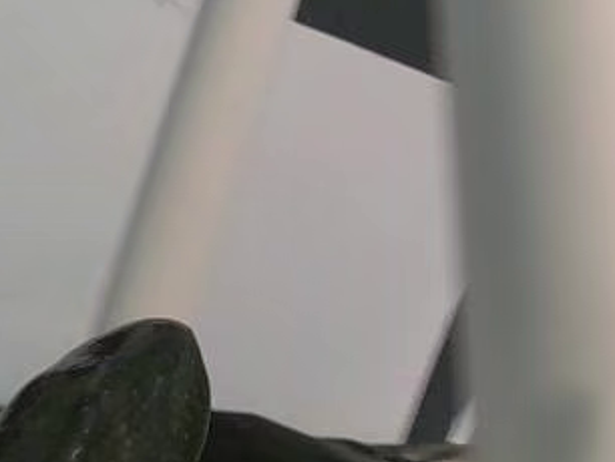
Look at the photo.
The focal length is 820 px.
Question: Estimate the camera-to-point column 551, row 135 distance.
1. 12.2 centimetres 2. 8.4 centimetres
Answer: 1

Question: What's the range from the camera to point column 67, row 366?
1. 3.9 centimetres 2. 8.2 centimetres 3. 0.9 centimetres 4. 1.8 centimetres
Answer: 2

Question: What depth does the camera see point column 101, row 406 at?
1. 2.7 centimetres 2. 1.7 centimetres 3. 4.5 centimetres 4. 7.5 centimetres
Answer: 4

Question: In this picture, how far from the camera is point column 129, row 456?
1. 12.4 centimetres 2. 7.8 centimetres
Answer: 2

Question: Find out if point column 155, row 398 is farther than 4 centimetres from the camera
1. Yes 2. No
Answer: 1

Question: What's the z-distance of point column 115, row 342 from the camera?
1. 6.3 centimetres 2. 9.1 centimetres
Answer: 2

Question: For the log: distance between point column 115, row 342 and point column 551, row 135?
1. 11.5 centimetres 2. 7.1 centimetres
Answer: 2

